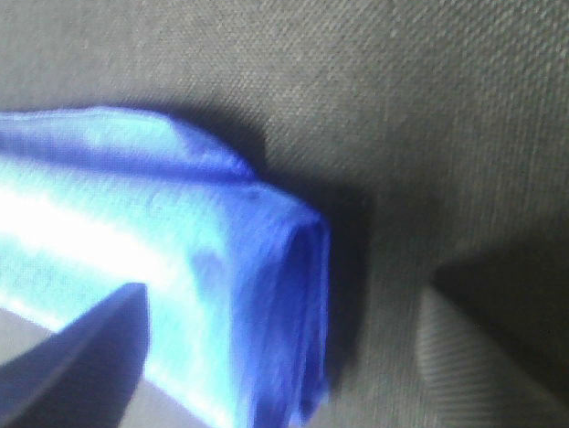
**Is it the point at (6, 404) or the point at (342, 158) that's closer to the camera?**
the point at (6, 404)

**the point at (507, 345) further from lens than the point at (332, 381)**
no

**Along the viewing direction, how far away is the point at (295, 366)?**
12.2 cm

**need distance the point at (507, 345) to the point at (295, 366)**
5.4 cm

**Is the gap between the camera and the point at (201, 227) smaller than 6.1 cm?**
no

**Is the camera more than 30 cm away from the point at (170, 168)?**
no

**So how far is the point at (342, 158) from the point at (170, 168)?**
5.5 cm

